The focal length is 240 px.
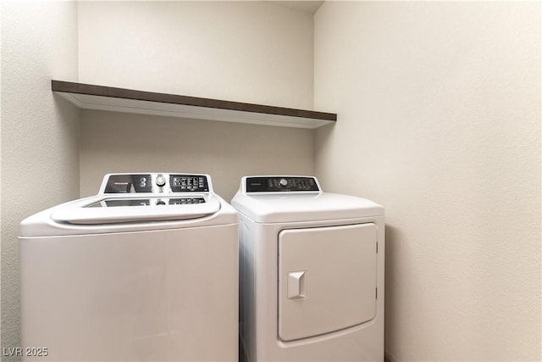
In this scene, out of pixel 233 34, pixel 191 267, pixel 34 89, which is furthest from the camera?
pixel 233 34

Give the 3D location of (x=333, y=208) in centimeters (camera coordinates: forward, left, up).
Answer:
(104, -27, -12)

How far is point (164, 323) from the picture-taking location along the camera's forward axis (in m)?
0.78

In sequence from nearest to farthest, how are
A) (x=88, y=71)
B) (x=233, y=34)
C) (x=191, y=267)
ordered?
(x=191, y=267)
(x=88, y=71)
(x=233, y=34)

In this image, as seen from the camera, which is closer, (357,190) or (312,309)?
(312,309)

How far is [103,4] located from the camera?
1.50m

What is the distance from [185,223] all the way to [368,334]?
0.99m

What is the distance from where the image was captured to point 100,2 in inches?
59.0

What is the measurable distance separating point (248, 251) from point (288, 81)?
147 centimetres

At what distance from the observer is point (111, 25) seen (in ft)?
4.99

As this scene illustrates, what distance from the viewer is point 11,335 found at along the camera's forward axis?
33.4 inches

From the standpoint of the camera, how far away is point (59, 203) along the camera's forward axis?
1185 mm

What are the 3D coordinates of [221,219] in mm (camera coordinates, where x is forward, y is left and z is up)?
(839, 175, -135)

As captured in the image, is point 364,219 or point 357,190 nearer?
point 364,219

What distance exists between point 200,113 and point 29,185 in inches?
36.8

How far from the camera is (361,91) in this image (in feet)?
4.76

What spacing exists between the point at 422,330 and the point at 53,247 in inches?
57.7

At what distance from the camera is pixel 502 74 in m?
0.80

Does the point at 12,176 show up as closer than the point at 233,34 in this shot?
Yes

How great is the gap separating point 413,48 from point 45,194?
5.88ft

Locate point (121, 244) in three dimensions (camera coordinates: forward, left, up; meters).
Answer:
(0.73, 0.46, -0.20)

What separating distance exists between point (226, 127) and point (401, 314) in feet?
5.21

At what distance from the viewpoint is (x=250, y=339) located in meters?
1.04
